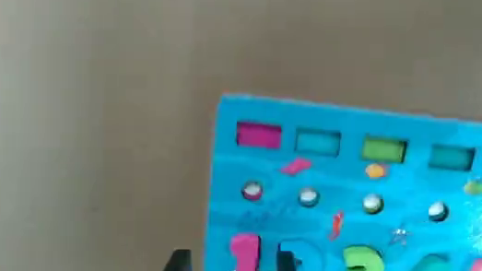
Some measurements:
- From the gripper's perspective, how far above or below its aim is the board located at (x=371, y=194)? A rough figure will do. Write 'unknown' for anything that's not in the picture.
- Up by 25 mm.
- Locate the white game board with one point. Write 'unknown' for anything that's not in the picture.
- unknown
